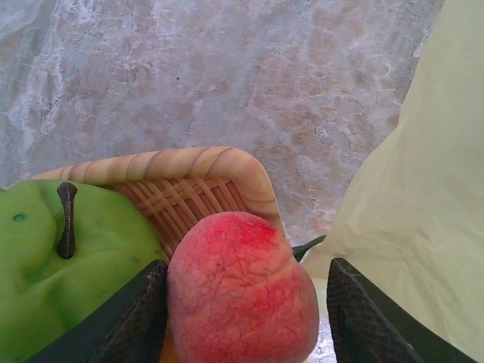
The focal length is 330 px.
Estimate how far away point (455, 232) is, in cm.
14.8
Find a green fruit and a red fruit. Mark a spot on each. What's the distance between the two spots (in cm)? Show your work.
Green fruit: at (38, 292), depth ≈ 7.4 cm
Red fruit: at (242, 299), depth ≈ 7.9 cm
Difference across the image ≈ 4.7 cm
Depth difference = 7.9 - 7.4 = 0.5 cm
Distance = √(difference across the image² + depth difference²) = √(4.7² + 0.5²) = 4.7 cm
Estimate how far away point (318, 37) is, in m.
0.141
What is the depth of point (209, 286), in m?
0.081
